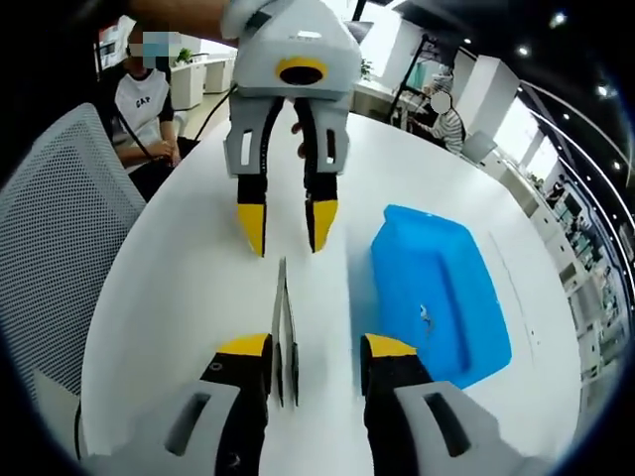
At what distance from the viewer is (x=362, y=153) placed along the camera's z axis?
375 millimetres

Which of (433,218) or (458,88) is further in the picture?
(458,88)

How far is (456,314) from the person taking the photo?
18.4 centimetres

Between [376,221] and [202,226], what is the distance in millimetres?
199

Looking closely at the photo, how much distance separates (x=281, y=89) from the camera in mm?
103

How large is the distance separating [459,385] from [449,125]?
215.5cm

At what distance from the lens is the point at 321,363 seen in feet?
0.45

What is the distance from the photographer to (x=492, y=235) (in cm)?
33.1

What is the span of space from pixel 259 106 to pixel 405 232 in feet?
0.59

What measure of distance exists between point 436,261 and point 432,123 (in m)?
2.22

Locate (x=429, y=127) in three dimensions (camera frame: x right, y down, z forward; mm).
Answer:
(1137, -1189, 1707)

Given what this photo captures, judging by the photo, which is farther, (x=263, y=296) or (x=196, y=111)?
(x=196, y=111)

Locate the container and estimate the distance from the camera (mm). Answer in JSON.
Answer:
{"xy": [437, 288], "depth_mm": 205}

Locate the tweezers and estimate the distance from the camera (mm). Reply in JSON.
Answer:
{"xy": [285, 332], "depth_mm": 146}

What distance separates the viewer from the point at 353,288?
185 mm

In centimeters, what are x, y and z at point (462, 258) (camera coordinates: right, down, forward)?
(16.9, 1.9, 20.3)

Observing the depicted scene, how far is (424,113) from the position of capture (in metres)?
1.67

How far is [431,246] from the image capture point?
0.23m

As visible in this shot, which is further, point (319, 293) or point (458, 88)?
point (458, 88)
